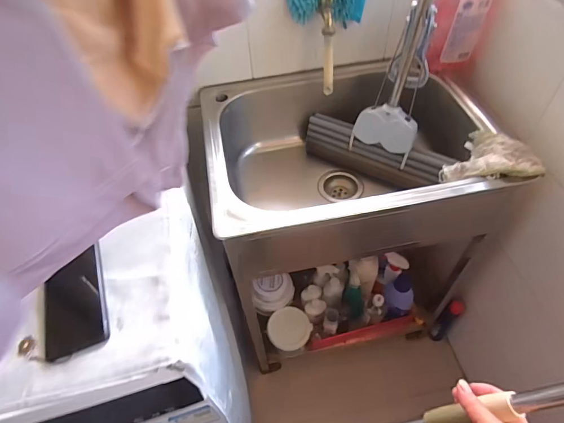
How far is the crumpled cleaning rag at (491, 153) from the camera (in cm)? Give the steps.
Opposite edges: (439, 172), (544, 166)
True size ≈ 20.0 cm
Size in pixels = √((544 - 439)² + (172 - 166)²) = 105 px
Focal length ≈ 380 px
Depth = focal length · true size / size in pixels = 380 · 20.0 / 105 = 72.4 cm
